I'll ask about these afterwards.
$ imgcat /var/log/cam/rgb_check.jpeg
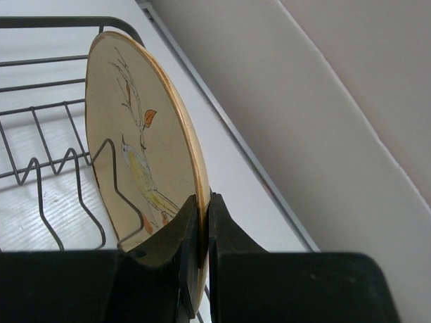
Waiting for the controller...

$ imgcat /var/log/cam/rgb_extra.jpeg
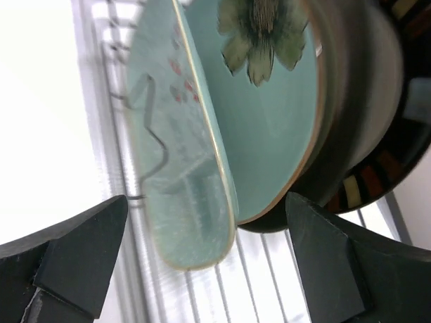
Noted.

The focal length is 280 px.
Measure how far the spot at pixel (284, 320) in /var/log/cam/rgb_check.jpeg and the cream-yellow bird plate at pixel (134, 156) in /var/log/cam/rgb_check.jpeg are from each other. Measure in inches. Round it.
approximately 7 in
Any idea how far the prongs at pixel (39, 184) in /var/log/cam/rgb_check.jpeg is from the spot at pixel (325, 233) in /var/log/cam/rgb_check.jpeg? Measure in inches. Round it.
approximately 14 in
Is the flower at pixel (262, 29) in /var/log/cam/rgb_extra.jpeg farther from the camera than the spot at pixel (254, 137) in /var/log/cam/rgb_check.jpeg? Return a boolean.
false
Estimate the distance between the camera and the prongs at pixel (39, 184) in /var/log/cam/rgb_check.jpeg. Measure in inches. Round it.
approximately 11 in
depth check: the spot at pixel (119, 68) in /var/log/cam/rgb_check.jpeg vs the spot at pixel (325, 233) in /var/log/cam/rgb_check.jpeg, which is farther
the spot at pixel (325, 233) in /var/log/cam/rgb_check.jpeg
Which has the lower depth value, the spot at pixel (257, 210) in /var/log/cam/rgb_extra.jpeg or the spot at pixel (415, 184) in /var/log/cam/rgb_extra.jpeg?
the spot at pixel (257, 210) in /var/log/cam/rgb_extra.jpeg
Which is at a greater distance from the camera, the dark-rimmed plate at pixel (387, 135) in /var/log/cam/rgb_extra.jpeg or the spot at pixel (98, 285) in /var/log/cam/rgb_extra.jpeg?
the dark-rimmed plate at pixel (387, 135) in /var/log/cam/rgb_extra.jpeg
